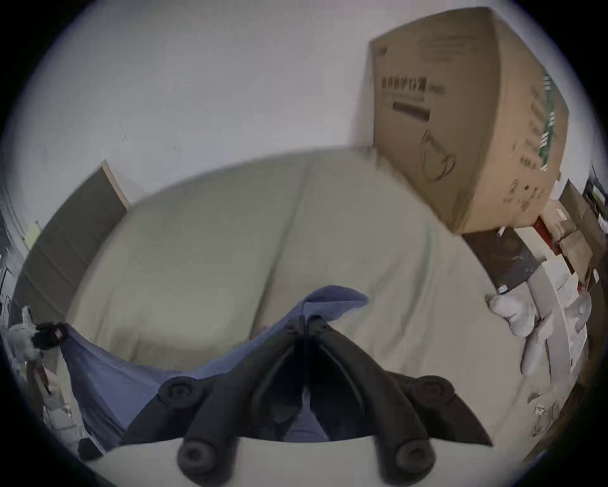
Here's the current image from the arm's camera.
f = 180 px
<question>please estimate depth for pixel column 289, row 340
Answer in a sentence.</question>
<answer>From where the picture was taken, pixel column 289, row 340 is about 8.2 centimetres away.</answer>
<question>Distance between pixel column 456, row 276 and pixel column 329, row 191 please
Answer in a sentence.</question>
<answer>The real-world distance between pixel column 456, row 276 and pixel column 329, row 191 is approximately 36.3 centimetres.</answer>
<question>Of the two, pixel column 364, row 398 and pixel column 456, row 276, which one is farther back? Answer in a sentence.</question>
<answer>Looking at pixel column 364, row 398 and pixel column 456, row 276, the one further back is pixel column 456, row 276.</answer>
<question>Measure the straight-line distance from pixel column 305, row 86 to pixel column 202, row 209. Answer in a sentence.</question>
<answer>A straight line from pixel column 305, row 86 to pixel column 202, row 209 would be 61.0 centimetres long.</answer>
<question>Which of pixel column 329, row 191 and pixel column 185, row 298 is at the front, depth-wise? Answer in a sentence.</question>
<answer>Comparing how far pixel column 329, row 191 and pixel column 185, row 298 are from the camera, the nearer is pixel column 185, row 298.</answer>
<question>What's the depth of pixel column 202, row 209 in this frame? Answer in a sentence.</question>
<answer>Seen from the camera, pixel column 202, row 209 lies at a depth of 50.3 centimetres.</answer>
